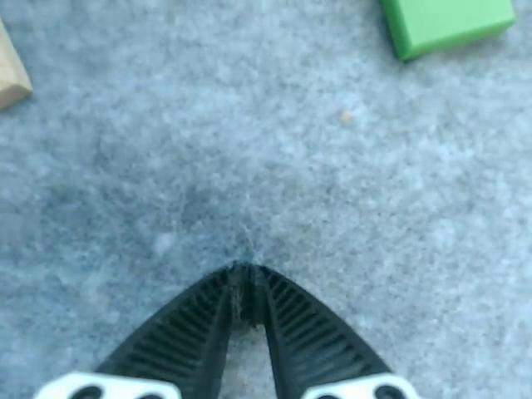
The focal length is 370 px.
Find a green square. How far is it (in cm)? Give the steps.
Pixel: (424, 25)
Endpoints: (390, 29), (503, 29)
Size in pixels = 503 - 390 = 113 px
Real size ~ 3.9 cm
Distance = focal length * real size / size in pixels = 370 * 3.9 / 113 = 12.8 cm
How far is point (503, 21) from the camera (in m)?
0.125
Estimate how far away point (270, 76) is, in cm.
12.6
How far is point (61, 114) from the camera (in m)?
0.120
